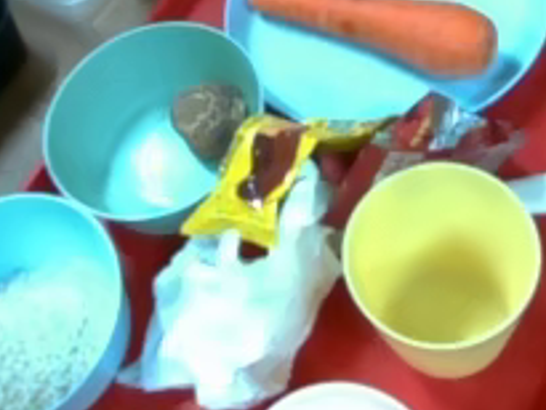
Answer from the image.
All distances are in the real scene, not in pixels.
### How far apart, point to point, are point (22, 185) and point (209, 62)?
4.9 inches.

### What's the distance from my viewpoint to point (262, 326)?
15.0 inches.

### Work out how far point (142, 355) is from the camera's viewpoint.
17.2 inches.

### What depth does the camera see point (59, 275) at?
17.9 inches.

